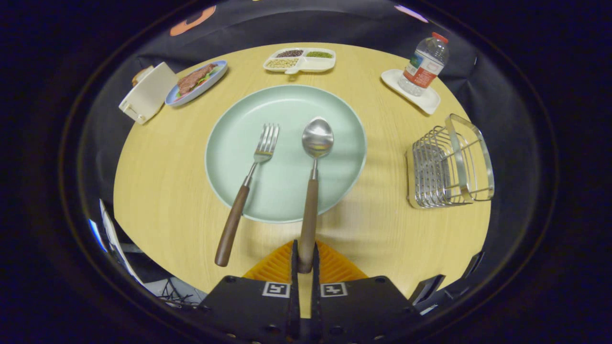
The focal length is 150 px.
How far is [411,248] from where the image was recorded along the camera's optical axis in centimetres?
14.7

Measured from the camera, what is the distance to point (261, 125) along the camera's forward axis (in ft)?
0.63

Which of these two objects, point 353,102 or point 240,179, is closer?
point 240,179

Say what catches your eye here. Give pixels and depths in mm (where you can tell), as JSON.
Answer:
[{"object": "spoon", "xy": [313, 177], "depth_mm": 159}, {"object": "water bottle", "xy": [424, 65]}, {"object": "fork", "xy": [244, 191], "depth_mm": 141}, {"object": "white box", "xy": [147, 92]}, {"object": "pale green plate", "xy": [229, 157], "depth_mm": 177}, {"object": "wire cutlery holder", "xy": [449, 164]}]

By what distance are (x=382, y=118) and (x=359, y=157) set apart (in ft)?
0.35

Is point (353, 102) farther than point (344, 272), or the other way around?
point (353, 102)

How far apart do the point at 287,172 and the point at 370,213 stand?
11.1 centimetres

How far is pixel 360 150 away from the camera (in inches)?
6.59

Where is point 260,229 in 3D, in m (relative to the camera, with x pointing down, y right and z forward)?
(0.071, -0.056, 0.159)

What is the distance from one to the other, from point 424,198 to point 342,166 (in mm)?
107

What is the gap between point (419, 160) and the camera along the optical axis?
151 millimetres

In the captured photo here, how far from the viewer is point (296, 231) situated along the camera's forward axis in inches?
6.26

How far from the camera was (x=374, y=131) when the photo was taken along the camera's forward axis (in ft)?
0.65

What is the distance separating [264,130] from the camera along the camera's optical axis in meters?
0.19

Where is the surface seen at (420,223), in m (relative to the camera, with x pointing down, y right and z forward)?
(0.075, 0.147, 0.156)

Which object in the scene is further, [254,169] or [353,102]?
[353,102]

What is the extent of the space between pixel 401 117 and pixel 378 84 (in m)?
0.11

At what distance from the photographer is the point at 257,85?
23.0 centimetres
